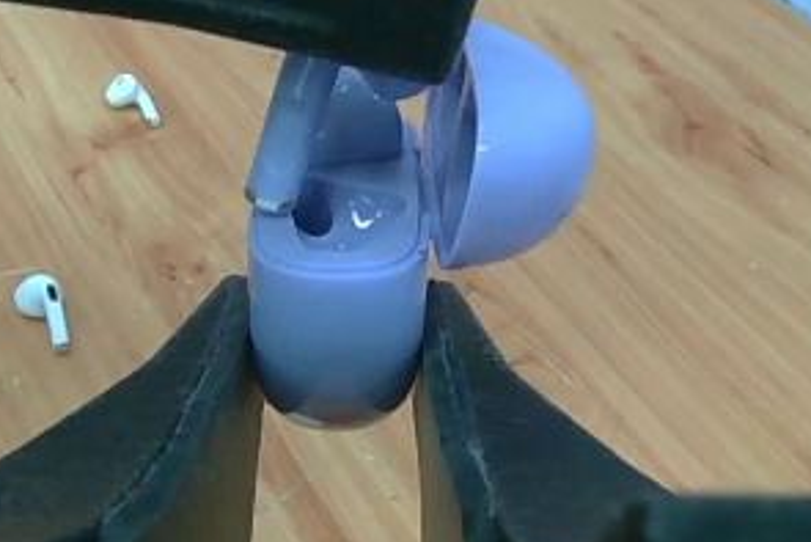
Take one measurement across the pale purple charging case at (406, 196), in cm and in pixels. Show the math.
True span ≈ 4.8 cm
Opposite edges: (259, 364), (538, 48)
Apparent span = sqrt((538 - 259)^2 + (364 - 48)^2) = 422 px
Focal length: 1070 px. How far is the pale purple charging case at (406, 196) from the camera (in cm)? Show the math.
Distance = focal length * true span / apparent span = 1070 * 4.8 / 422 = 12.2 cm
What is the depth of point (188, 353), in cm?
11.3
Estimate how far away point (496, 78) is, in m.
0.119
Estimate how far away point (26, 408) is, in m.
0.363
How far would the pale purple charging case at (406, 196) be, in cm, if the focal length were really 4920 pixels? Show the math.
Distance = focal length * true span / apparent span = 4920 * 4.8 / 422 = 56.0 cm
